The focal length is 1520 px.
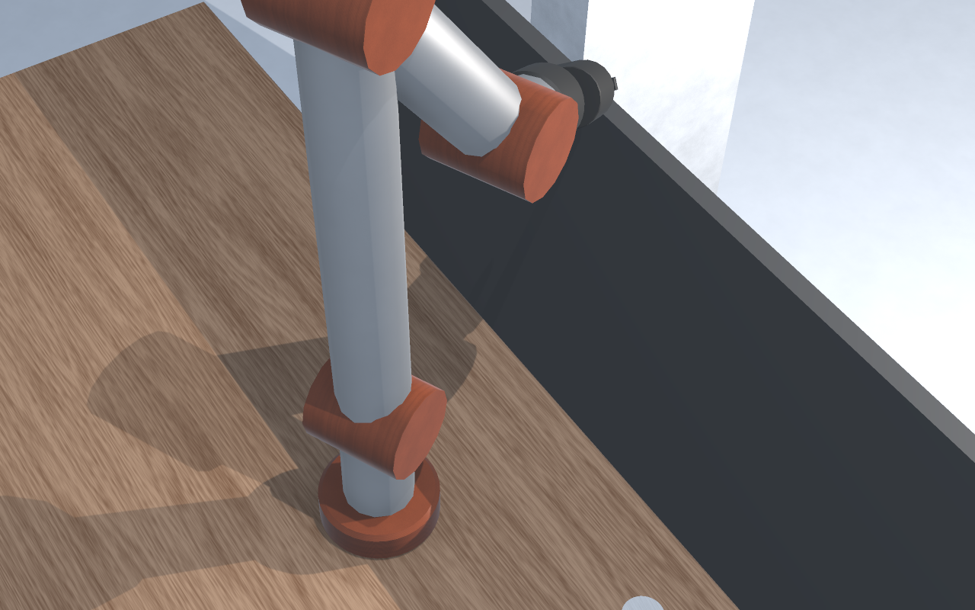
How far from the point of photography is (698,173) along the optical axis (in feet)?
7.594

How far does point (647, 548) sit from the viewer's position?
1341 millimetres

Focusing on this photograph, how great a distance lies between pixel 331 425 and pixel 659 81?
1.026 metres

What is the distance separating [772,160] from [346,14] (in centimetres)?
212.3

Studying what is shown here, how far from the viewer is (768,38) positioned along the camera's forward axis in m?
3.135

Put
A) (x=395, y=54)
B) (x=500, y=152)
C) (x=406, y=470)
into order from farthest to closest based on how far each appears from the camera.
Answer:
(x=406, y=470)
(x=500, y=152)
(x=395, y=54)

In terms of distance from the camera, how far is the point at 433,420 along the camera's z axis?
1251 mm

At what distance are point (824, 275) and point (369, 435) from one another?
1.653 m

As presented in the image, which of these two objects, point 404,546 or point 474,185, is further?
point 474,185

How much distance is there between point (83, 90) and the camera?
1.718 meters

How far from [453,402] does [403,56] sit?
1.875ft

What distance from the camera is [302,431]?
1.415 m

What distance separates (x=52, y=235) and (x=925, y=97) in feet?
6.544

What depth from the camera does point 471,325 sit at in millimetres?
1505

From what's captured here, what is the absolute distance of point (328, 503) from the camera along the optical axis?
1.322m

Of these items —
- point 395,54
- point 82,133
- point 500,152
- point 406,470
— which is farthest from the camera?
point 82,133

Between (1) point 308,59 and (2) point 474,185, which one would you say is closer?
(1) point 308,59

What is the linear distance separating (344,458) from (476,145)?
33.3cm

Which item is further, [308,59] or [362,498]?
[362,498]

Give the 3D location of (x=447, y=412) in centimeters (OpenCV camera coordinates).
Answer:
(-3.8, 10.1, 143.4)

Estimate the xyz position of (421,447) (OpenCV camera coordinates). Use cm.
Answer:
(-5.4, 11.7, 125.4)

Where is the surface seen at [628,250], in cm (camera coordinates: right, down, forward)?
(13.8, -5.3, 148.8)

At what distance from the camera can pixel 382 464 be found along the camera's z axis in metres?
1.218
